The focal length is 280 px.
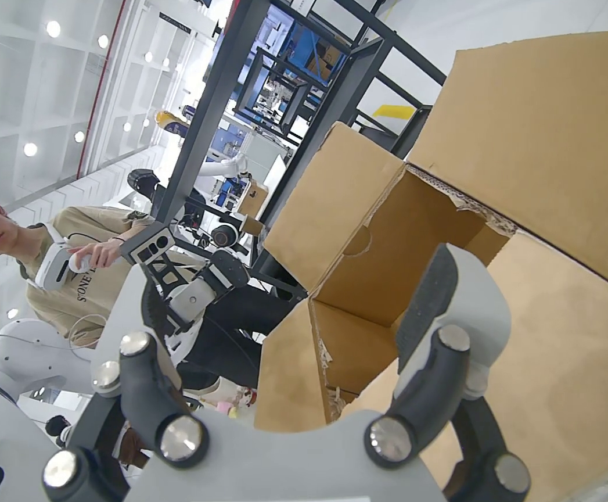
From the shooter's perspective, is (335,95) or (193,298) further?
(335,95)

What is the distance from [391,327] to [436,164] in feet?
0.92

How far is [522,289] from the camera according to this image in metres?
0.17

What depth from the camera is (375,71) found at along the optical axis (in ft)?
2.02

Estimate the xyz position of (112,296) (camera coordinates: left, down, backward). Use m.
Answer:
(0.592, 0.148, -0.866)

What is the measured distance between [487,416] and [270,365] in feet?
1.21

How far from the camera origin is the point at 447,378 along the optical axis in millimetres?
66

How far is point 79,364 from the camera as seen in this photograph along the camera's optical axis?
20.29 inches

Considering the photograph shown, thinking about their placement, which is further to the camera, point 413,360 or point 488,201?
point 488,201

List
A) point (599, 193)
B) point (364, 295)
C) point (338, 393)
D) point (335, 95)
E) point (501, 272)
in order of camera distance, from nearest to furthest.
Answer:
point (599, 193) → point (501, 272) → point (338, 393) → point (364, 295) → point (335, 95)

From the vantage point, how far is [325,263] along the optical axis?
16.03 inches

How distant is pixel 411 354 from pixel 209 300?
34.8 centimetres

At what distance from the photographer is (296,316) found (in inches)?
16.49

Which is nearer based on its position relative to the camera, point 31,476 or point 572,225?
point 572,225

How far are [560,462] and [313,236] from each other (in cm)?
33.1

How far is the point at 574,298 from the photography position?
0.452 feet

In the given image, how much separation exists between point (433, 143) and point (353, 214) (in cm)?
13.0

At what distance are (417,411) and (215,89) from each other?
30.05 inches

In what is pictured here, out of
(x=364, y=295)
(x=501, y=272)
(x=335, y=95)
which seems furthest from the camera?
(x=335, y=95)

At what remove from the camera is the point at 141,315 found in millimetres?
88

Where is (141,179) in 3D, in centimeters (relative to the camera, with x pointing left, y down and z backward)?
(93.1, -39.3, -157.5)

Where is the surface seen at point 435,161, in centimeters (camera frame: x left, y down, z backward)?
(-13.4, -8.7, -27.6)

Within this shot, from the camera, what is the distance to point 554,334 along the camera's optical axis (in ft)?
0.46
